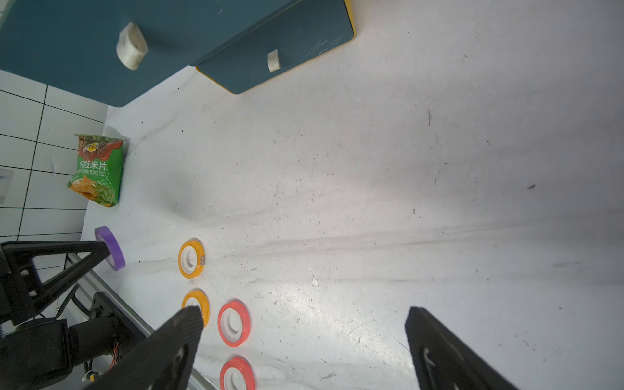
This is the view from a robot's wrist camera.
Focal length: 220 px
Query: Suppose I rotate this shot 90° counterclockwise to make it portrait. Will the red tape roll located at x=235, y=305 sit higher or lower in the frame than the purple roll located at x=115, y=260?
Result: higher
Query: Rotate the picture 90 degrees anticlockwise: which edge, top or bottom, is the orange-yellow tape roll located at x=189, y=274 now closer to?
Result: bottom
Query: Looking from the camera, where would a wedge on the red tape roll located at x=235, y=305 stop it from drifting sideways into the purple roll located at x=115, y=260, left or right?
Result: left
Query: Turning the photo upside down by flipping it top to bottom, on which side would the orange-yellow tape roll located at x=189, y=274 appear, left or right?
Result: left
